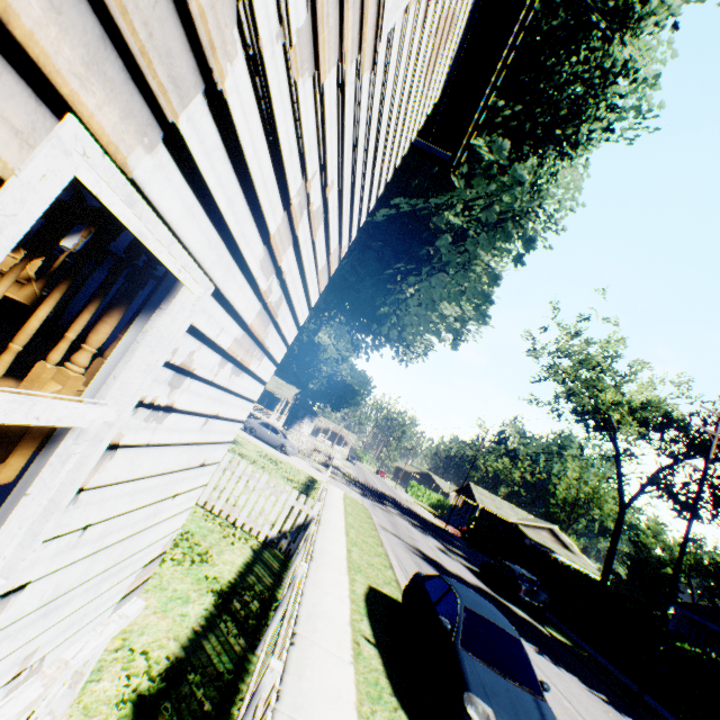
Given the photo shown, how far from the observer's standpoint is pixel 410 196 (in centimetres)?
1216

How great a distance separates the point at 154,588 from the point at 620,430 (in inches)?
1029

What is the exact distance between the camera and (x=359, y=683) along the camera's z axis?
555 centimetres

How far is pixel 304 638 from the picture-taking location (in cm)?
594

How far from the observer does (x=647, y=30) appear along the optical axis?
11.4m

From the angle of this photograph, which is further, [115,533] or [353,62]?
[115,533]

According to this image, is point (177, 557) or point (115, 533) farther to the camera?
point (177, 557)

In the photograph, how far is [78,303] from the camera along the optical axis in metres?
3.74

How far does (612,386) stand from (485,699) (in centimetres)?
2667

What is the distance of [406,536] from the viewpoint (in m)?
22.0

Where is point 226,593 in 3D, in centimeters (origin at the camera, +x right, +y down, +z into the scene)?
(-229, 400, 617)

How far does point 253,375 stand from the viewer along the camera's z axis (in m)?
3.29

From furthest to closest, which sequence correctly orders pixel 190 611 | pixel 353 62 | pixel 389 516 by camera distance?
pixel 389 516 > pixel 190 611 > pixel 353 62

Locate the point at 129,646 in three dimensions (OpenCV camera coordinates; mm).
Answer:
(-2664, 3315, 4168)

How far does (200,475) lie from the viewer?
130 inches

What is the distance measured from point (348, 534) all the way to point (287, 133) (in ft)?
48.3

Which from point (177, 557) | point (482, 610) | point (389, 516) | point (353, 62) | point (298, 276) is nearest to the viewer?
point (353, 62)

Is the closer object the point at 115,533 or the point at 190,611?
the point at 115,533

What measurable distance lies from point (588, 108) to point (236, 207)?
51.0 ft

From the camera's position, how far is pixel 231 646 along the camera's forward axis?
5.03 meters

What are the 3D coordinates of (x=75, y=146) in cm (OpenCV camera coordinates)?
(-73, -55, 92)

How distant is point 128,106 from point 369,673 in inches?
304

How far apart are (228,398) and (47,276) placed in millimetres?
23258
